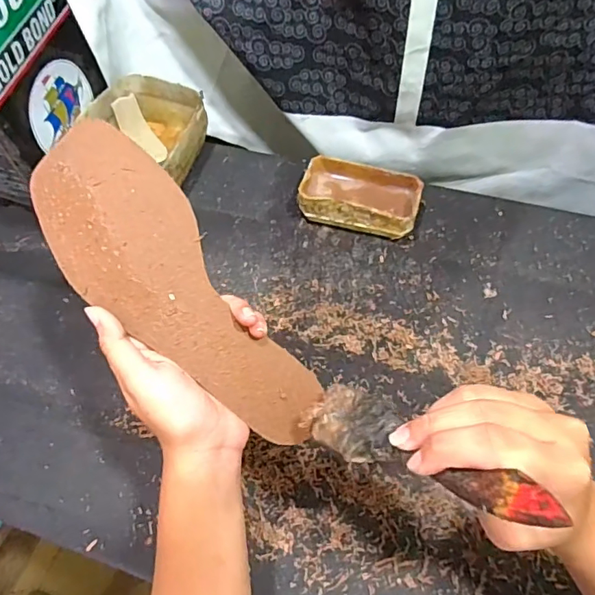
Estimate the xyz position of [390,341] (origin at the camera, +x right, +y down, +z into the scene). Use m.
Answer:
(0.096, 0.045, 0.516)

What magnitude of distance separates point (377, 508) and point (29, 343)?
1.254 feet

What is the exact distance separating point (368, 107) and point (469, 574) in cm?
57.5

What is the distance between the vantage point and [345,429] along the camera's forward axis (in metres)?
0.274

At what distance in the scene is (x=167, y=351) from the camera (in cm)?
30.2

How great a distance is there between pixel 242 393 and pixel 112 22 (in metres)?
0.643

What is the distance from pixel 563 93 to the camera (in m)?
0.657

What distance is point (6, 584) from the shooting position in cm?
103.5

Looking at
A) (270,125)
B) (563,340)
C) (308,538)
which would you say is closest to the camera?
(308,538)

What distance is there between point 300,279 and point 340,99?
0.299m

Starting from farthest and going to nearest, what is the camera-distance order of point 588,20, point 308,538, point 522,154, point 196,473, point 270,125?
point 270,125, point 522,154, point 588,20, point 308,538, point 196,473

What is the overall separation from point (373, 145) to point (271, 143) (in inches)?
8.44

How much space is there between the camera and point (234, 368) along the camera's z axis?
0.310 meters

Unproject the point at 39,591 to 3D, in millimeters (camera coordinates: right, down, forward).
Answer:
(-611, 697, 1181)

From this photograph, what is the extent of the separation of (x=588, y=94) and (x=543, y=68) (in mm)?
80

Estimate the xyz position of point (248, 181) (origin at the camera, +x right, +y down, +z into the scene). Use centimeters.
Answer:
(-5.9, -13.8, 59.8)

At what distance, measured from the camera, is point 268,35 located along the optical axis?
2.121 feet

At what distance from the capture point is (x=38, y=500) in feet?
1.433

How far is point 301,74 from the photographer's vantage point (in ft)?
2.236

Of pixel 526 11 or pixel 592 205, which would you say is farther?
pixel 592 205

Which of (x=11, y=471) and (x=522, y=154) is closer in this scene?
(x=11, y=471)

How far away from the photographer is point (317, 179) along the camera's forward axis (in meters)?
0.580
